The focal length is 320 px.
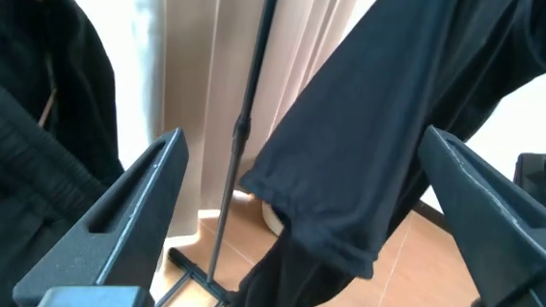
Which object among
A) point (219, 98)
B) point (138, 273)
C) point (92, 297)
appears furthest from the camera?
point (219, 98)

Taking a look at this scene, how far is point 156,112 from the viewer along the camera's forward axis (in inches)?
24.07

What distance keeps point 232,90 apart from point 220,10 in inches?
10.11

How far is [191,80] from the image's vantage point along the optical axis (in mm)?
734

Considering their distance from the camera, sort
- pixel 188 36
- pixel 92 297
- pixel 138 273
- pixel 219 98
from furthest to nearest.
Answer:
1. pixel 219 98
2. pixel 188 36
3. pixel 138 273
4. pixel 92 297

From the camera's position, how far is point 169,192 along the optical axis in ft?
0.461

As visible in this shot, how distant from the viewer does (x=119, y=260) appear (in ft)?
0.306

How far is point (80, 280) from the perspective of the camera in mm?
85

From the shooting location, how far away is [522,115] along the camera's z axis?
3.926ft

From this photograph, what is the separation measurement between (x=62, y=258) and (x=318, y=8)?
1.017 m

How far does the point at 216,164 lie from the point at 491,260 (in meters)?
1.065

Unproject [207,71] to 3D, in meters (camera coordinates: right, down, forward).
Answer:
(-0.155, -0.194, 0.741)

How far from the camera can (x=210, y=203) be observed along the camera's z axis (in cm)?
129.0

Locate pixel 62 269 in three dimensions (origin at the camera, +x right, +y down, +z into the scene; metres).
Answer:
(-0.058, 0.032, 0.087)

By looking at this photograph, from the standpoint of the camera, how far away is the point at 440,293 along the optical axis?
1367 millimetres

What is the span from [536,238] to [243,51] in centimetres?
85.1

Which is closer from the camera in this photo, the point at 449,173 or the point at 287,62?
the point at 449,173

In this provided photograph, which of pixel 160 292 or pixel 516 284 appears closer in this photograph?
pixel 516 284

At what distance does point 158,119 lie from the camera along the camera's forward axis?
0.627m

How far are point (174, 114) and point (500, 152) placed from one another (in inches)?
52.90

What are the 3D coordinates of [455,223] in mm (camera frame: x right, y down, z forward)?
(77, 30, 128)

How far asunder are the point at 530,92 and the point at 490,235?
1.409 meters
